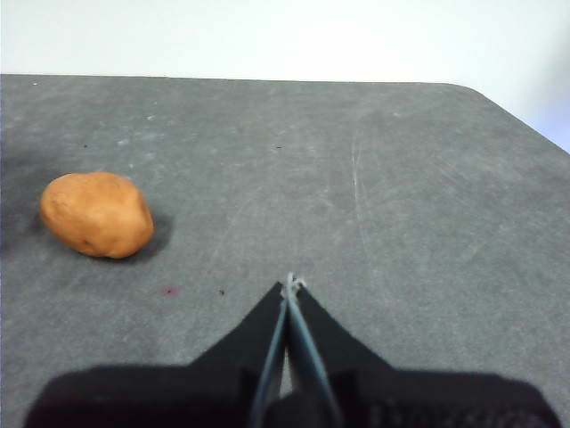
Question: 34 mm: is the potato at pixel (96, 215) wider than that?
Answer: yes

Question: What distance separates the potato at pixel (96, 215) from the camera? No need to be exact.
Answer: 281 mm

